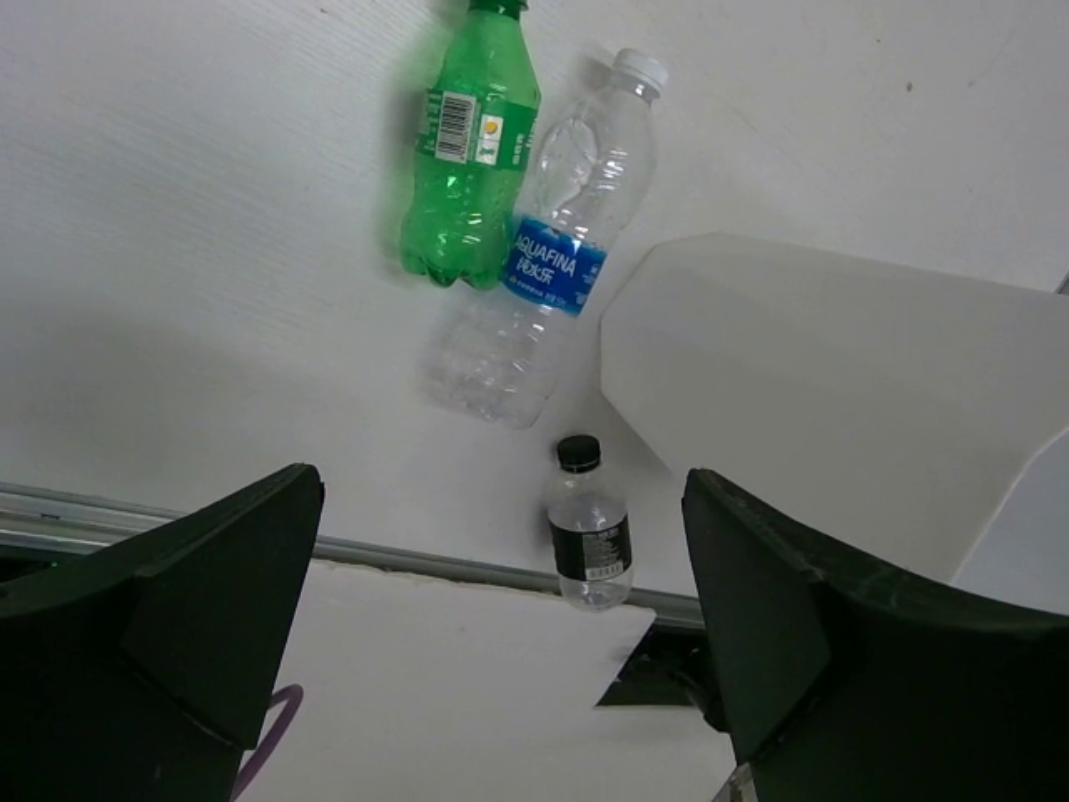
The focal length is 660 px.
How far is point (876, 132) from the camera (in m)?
0.51
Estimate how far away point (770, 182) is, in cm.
48.3
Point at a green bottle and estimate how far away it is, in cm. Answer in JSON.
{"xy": [480, 109], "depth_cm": 31.5}
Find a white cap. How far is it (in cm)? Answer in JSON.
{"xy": [632, 62], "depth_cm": 35.5}
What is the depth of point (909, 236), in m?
0.58
